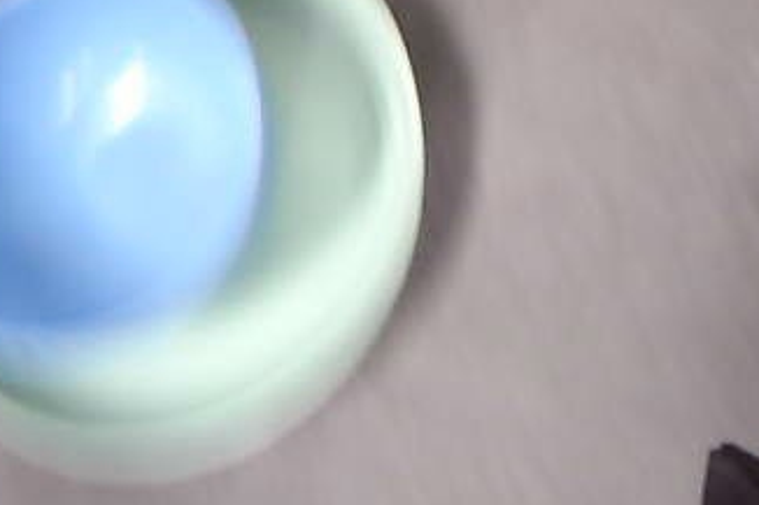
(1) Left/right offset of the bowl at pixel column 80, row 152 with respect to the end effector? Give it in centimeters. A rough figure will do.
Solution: 9 centimeters to the left, roughly.
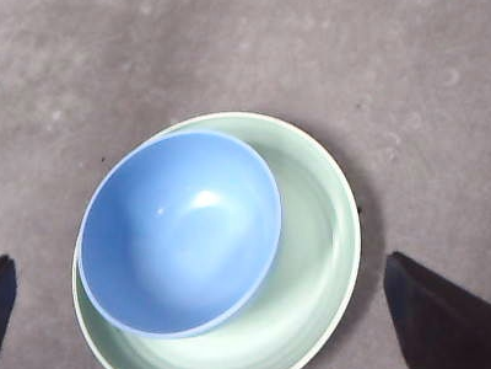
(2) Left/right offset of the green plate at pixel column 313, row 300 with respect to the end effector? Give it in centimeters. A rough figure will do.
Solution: 7 centimeters to the right, roughly.
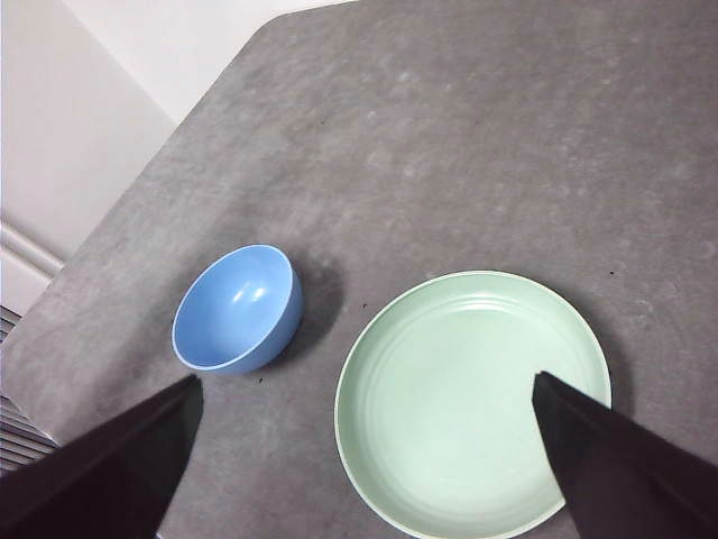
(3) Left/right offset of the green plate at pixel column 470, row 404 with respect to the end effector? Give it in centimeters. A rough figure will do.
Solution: 7 centimeters to the right, roughly.
